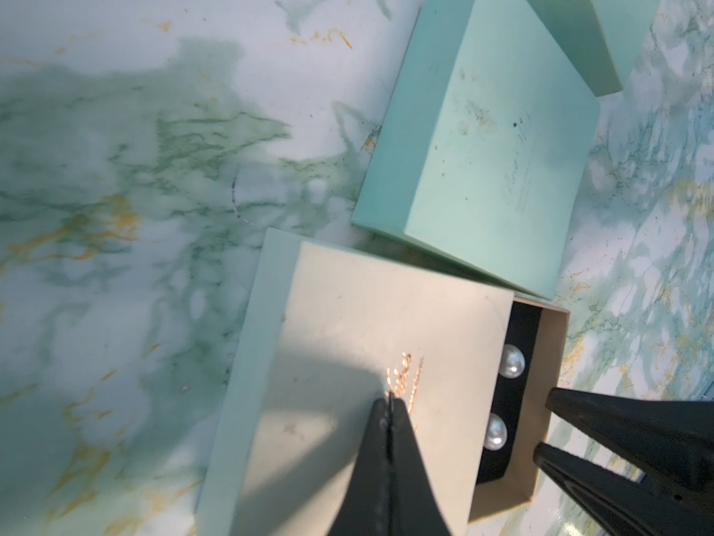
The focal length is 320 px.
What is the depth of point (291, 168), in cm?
11.0
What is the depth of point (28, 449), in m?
0.081
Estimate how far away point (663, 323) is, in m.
0.337
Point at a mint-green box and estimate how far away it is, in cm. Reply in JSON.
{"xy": [478, 160], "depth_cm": 11.0}
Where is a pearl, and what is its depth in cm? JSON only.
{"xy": [495, 440], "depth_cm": 13.8}
